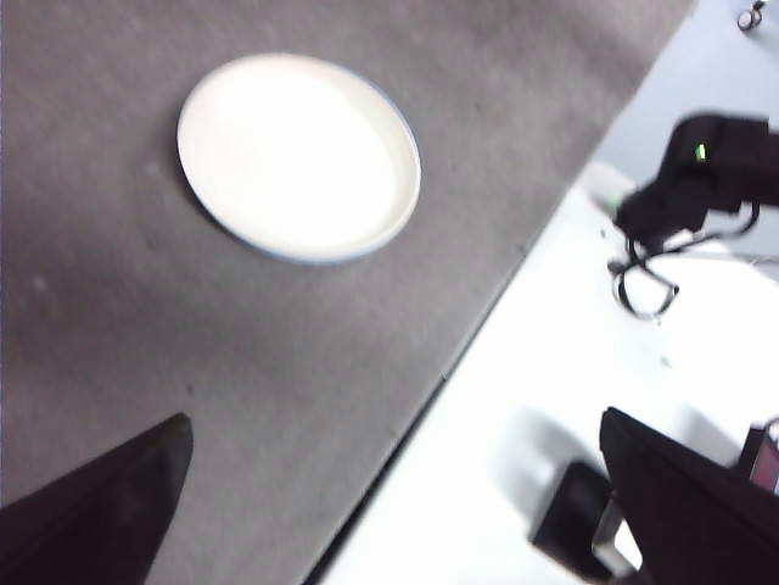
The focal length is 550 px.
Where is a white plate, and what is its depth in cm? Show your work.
Pixel: (300, 154)
Opposite edges: (181, 110), (415, 204)
Size in the image = √((415 - 181)² + (204 - 110)²) = 252 px
Real size ≈ 20.6 cm
Distance = focal length × real size / size in the image = 550 × 20.6 / 252 = 45.0 cm
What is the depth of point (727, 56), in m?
2.018
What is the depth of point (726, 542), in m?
0.081
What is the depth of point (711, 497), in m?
0.084
